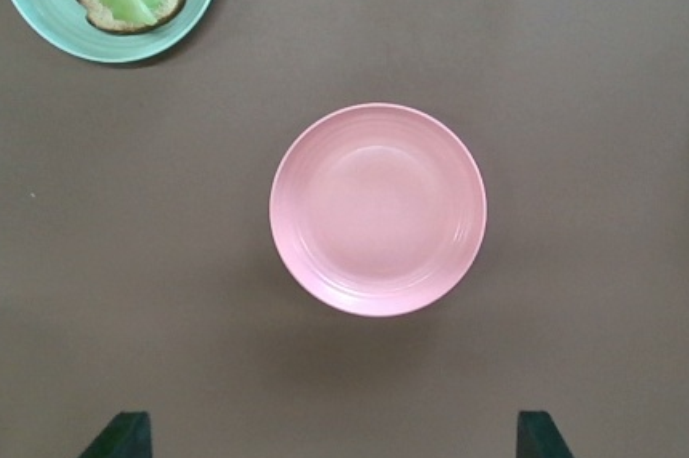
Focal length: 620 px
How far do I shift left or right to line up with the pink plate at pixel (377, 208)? right: 1.2 centimetres
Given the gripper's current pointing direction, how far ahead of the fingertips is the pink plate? about 42.7 centimetres
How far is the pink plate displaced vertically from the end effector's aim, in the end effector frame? up: 0.8 centimetres
